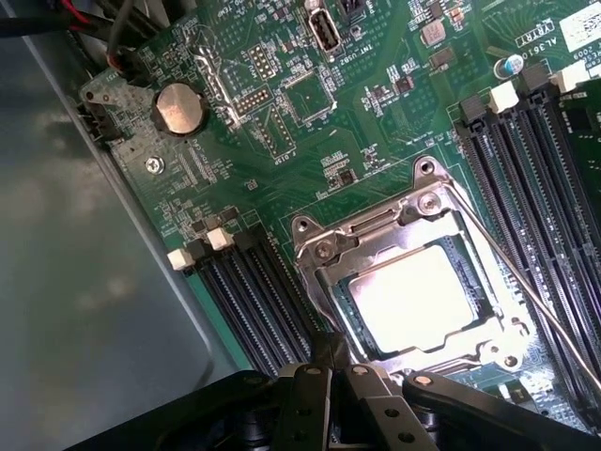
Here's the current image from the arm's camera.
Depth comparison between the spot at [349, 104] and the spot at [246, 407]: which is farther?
the spot at [349, 104]
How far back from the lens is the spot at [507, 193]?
14.2 centimeters
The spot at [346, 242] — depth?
15.6 centimeters
